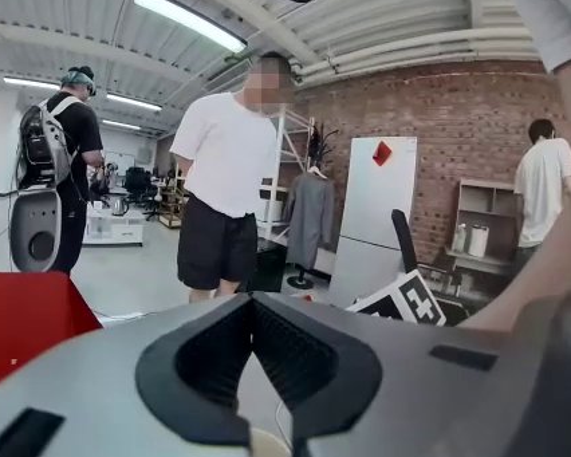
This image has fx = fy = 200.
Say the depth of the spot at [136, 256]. Around 1.97 m.
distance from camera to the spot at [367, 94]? Around 2.00 m.
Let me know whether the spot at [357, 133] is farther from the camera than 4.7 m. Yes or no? No.
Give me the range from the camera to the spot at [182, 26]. Around 1.46 m.
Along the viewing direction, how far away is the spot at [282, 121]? Around 1.99 m.
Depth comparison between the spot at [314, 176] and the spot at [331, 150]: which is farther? The spot at [331, 150].
